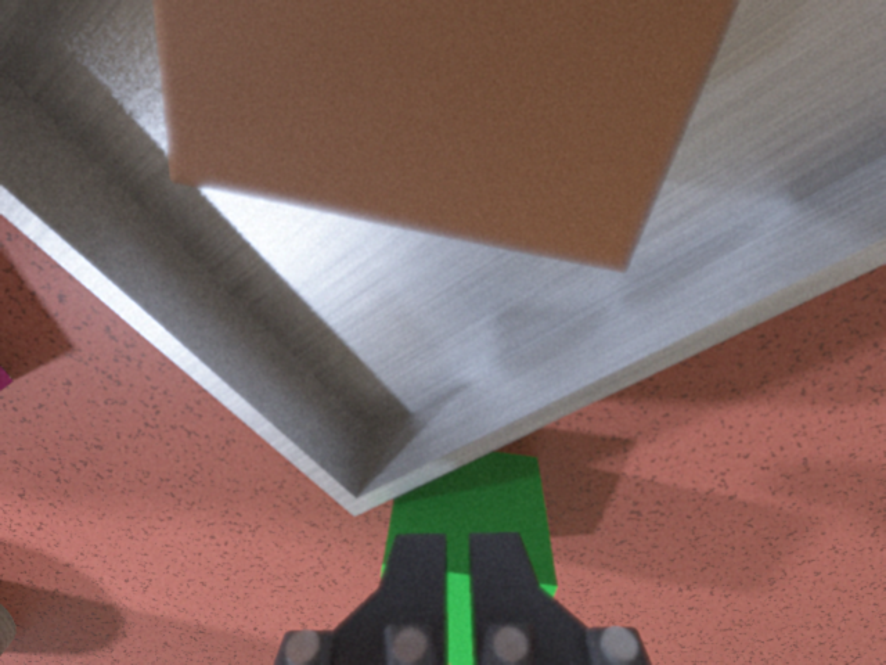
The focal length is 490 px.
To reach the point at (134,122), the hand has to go left.
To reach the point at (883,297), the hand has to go right.
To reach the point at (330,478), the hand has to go left.
